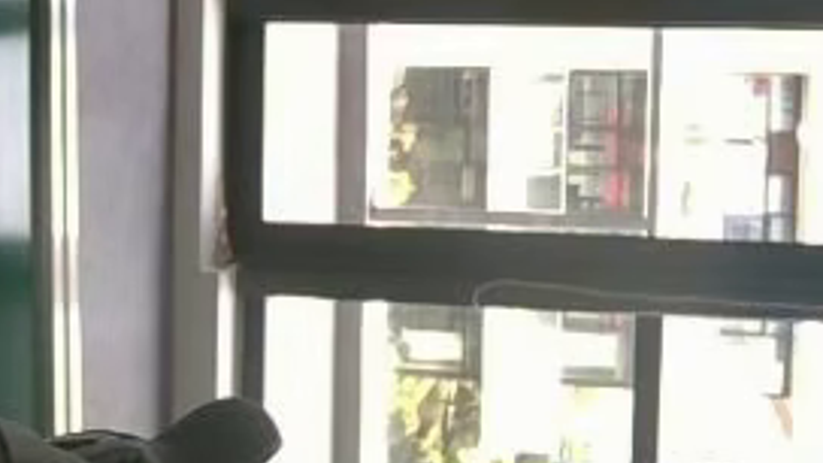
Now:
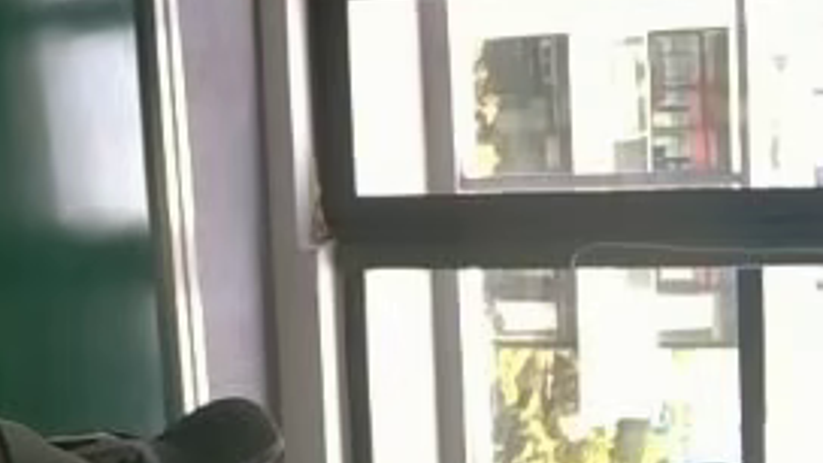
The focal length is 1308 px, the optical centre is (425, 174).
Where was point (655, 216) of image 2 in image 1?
[562, 258]
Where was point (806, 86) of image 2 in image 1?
[718, 134]
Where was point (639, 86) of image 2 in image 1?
[557, 123]
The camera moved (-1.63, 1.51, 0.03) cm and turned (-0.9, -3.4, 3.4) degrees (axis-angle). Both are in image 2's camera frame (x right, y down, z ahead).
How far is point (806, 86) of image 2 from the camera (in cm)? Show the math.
Match in image 1: (718, 134)
Lens distortion: small
With the camera's turn undone = (718, 134) rotated by (0.9, 3.4, -3.4) degrees = (797, 93)
Shift in x = 797 − 806 = -9 px, too small to triangulate
Depth ≈ 202.3 cm
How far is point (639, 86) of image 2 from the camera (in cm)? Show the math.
Match in image 1: (557, 123)
Lens distortion: small
With the camera's turn undone = (557, 123) rotated by (0.9, 3.4, -3.4) degrees = (632, 92)
Shift in x = 632 − 639 = -7 px, too small to triangulate
Depth ≈ 214.0 cm
